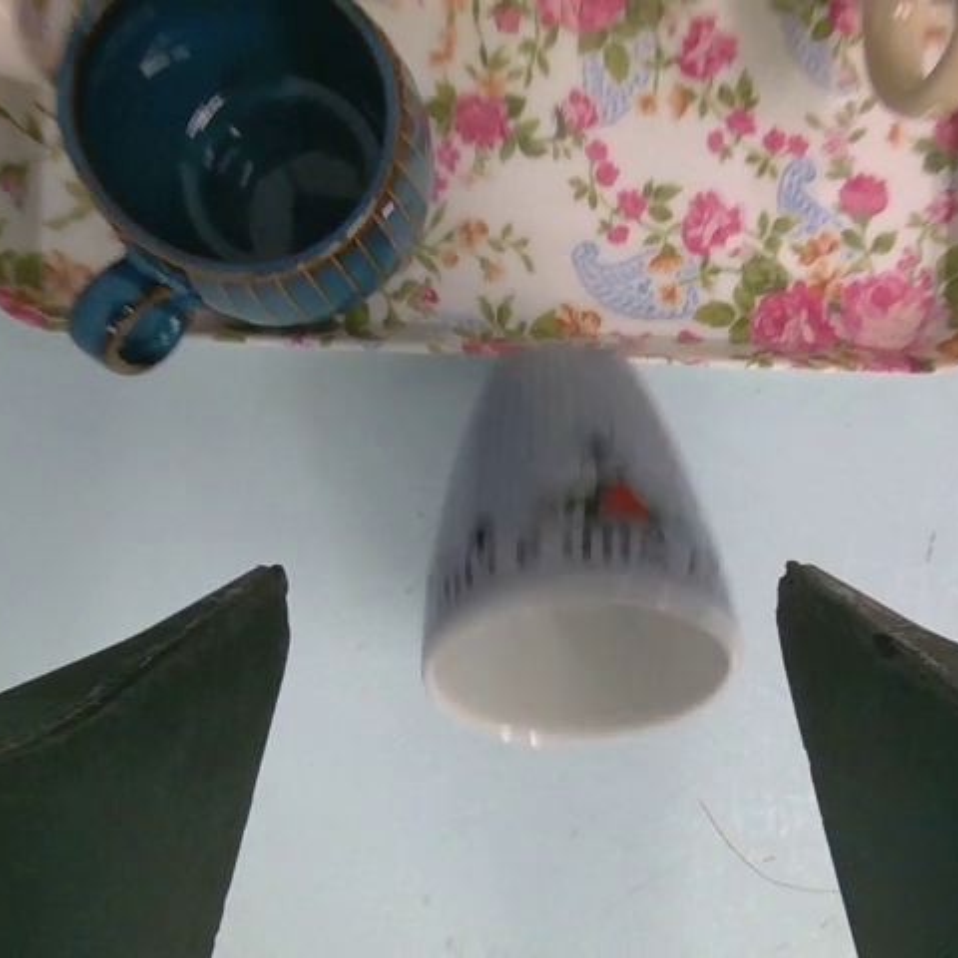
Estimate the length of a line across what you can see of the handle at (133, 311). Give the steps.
Actual span ≈ 2.4 cm
Edge pixels: (103, 363), (155, 276)
Span in the image = √((155 − 103)² + (363 − 276)²) = 101 px
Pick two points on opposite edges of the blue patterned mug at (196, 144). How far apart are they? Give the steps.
Actual span ≈ 7.7 cm
Edge pixels: (80, 176), (413, 86)
Span in the image = √((413 − 80)² + (176 − 86)²) = 345 px
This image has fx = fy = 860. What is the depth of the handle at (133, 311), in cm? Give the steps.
Depth = focal length × actual span ÷ span in the image = 860 × 2.4 ÷ 101 = 20.4 cm
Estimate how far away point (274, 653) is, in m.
0.14
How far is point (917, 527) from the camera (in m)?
0.27
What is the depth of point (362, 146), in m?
0.25
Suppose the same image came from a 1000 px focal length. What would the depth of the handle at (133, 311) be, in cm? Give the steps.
Depth = focal length × actual span ÷ span in the image = 1000 × 2.4 ÷ 101 = 23.8 cm
